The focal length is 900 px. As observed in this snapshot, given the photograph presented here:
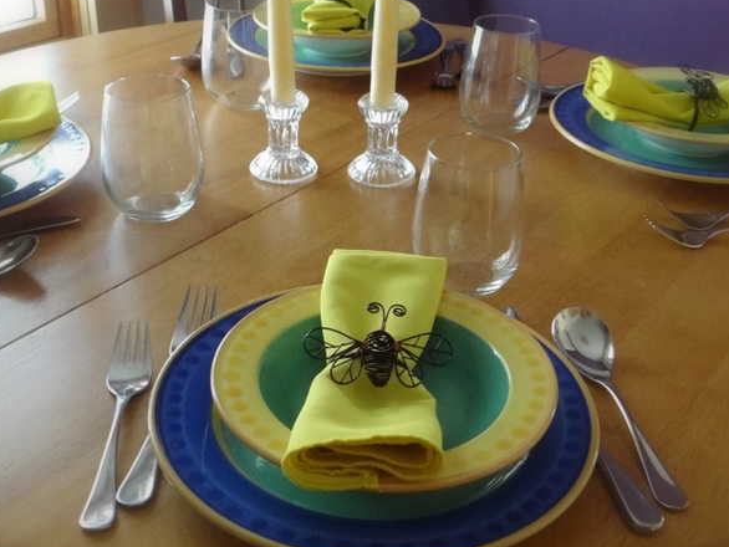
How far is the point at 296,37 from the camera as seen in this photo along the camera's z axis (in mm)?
1197

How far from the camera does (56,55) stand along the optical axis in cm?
125

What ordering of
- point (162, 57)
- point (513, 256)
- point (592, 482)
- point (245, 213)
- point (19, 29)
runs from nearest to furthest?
point (592, 482) → point (513, 256) → point (245, 213) → point (162, 57) → point (19, 29)

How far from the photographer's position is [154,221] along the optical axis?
2.88ft

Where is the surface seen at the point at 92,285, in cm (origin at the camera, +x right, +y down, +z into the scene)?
(-24, 1, 78)

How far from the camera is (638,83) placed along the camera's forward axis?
3.28ft

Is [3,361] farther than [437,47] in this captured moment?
No

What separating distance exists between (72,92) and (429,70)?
48cm

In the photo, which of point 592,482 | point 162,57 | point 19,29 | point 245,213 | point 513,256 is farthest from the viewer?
point 19,29

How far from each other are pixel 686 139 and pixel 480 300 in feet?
1.17

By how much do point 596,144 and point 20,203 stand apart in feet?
2.02

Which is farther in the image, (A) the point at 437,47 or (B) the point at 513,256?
(A) the point at 437,47

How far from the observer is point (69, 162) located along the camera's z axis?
937 millimetres

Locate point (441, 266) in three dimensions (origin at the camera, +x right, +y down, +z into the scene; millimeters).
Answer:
(58, -5, 680)

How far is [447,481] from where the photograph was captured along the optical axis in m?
0.53

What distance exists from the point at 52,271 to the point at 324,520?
1.27 ft

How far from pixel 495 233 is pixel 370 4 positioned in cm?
61

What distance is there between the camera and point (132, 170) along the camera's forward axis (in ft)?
2.77

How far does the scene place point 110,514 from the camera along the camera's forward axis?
559 millimetres

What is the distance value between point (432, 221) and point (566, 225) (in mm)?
214

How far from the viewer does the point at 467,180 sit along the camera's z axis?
2.27 ft

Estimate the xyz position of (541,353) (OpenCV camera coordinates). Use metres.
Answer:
(0.12, 0.06, 0.64)
